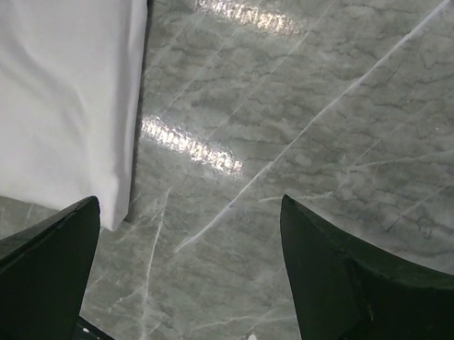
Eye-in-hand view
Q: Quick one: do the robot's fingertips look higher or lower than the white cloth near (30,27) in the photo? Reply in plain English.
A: In the photo, the robot's fingertips appear lower than the white cloth near (30,27).
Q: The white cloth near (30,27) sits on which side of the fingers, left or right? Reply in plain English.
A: In the photo, the white cloth near (30,27) is found to the left of the gripper.
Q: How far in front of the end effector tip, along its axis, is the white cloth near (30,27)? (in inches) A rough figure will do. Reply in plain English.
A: To be level with the white cloth near (30,27), the gripper must still advance 6 inches.
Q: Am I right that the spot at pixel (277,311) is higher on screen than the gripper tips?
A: No.
